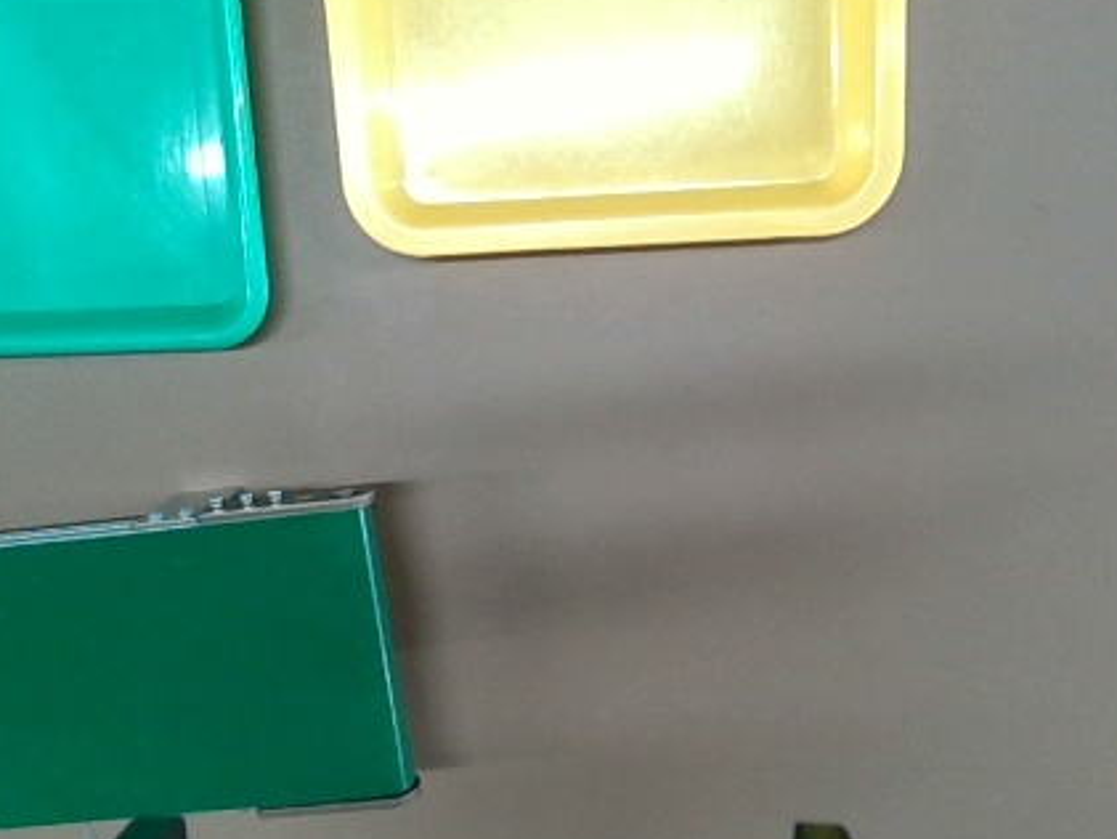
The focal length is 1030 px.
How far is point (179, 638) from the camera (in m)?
0.50
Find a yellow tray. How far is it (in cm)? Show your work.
Position in the image: (611, 38)
Endpoints: (330, 43), (903, 43)
Size in the image = 903 - 330 = 573 px
True size ≈ 26.5 cm
Distance from the camera = focal length · true size / size in the image = 1030 · 26.5 / 573 = 47.6 cm
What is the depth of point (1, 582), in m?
0.49
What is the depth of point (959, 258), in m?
0.52
